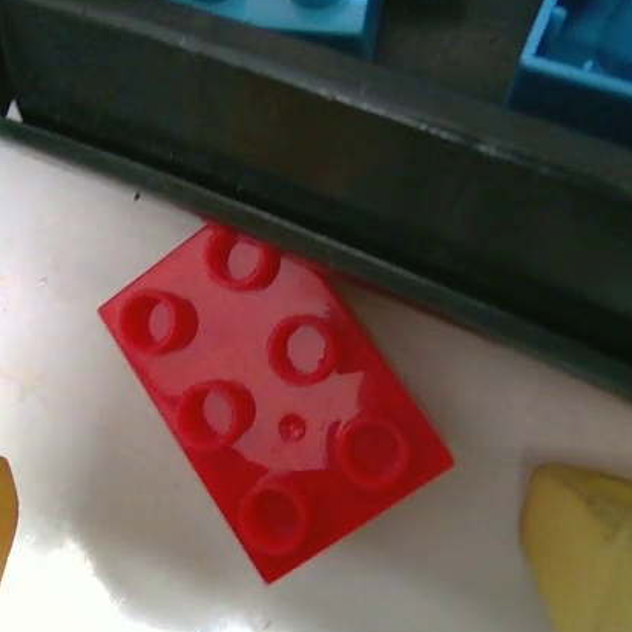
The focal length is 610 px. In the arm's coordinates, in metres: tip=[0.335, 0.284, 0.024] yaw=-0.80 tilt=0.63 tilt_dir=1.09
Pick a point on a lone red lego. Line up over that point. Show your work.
Lone red lego: at (276, 401)
Going straight down, the gripper lands at: (274, 490)
Gap right in the picture ~ 0.003 m
Gap up in the picture ~ 0.014 m
Picture right, in the arm's axes = (cos(yaw), sin(yaw)) = (cos(-0.80), sin(-0.80)) = (0.697, -0.717)
Picture up, in the arm's axes = (-sin(yaw), cos(yaw)) = (0.717, 0.697)
Move = gap right * picture right + gap up * picture up = 0.003 * (0.697, -0.717) + 0.014 * (0.717, 0.697) = (0.012, 0.008) m
New position = tip + move = (0.335, 0.284) + (0.012, 0.008) = (0.347, 0.292) m
Length of the move = sqrt(0.012**2 + 0.008**2) = 0.014 m
Lined up before moving (within 0.02 m)? 0.014 < 0.02, so yes
